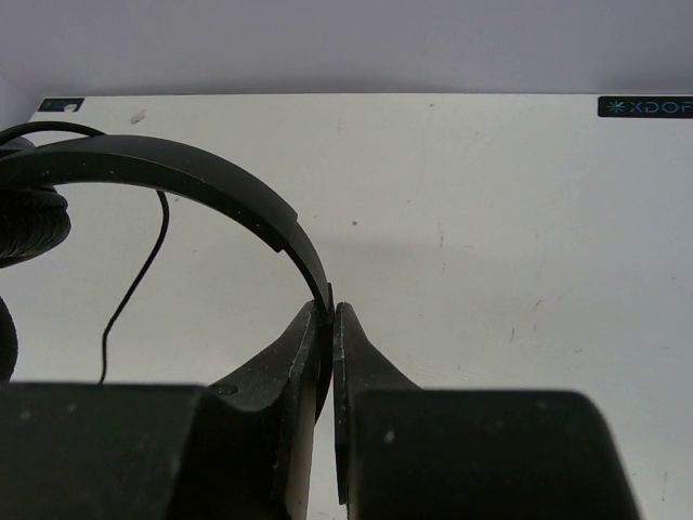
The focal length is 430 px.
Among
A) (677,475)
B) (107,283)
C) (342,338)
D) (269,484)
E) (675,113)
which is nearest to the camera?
(269,484)

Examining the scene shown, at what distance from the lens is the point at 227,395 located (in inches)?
2.74

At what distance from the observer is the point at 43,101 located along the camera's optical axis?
0.836 meters

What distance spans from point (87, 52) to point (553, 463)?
2.914 ft

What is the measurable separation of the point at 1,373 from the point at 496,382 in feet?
1.293

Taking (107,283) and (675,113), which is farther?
(107,283)

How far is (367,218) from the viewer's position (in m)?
0.541

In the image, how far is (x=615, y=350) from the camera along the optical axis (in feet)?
1.346

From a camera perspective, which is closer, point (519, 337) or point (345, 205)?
point (519, 337)

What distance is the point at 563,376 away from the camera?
0.412m

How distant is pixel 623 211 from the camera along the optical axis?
46.3 cm

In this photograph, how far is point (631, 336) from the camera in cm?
41.1

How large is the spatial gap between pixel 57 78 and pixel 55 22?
15.6 centimetres

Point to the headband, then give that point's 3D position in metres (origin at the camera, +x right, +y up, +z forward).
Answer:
(206, 184), at (-0.036, 0.021, 0.108)

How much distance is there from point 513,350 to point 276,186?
374 millimetres

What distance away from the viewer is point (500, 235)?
48.7cm

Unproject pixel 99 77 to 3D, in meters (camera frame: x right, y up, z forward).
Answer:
(-0.445, 0.339, 0.754)

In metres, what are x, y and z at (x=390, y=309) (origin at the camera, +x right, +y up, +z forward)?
(0.050, -0.049, 0.485)
